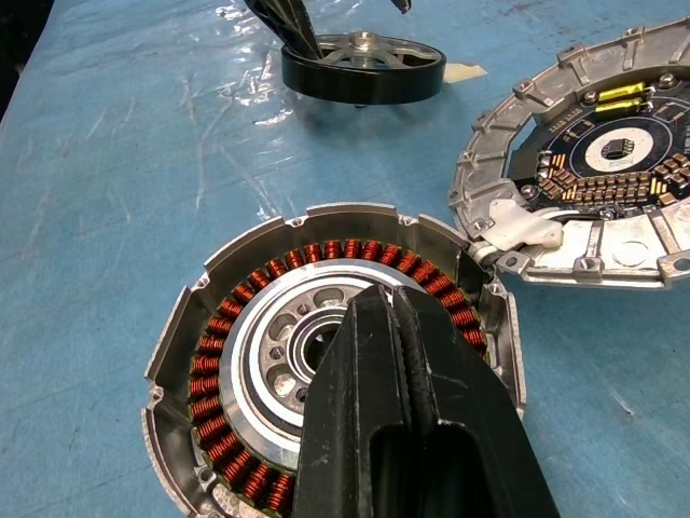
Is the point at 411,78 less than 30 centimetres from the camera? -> yep
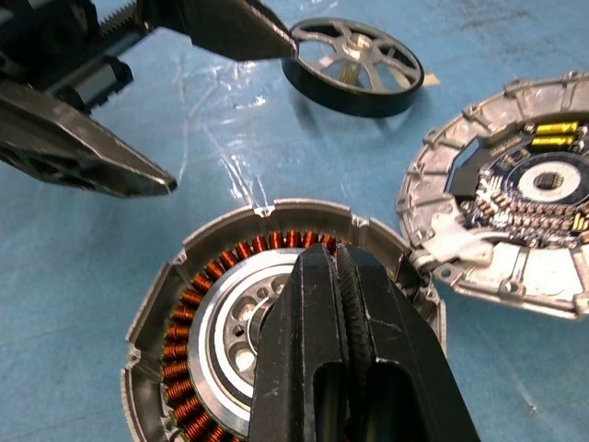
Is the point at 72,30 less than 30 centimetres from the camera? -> yep
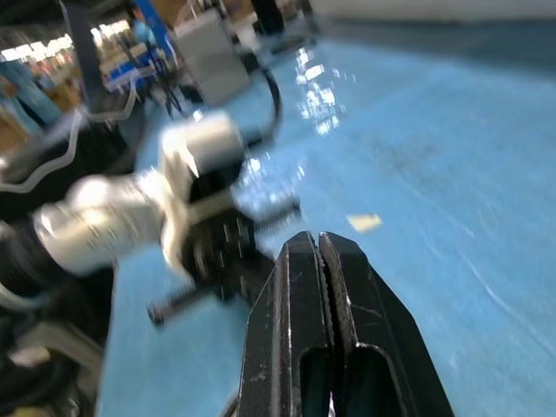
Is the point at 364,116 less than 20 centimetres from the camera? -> nope
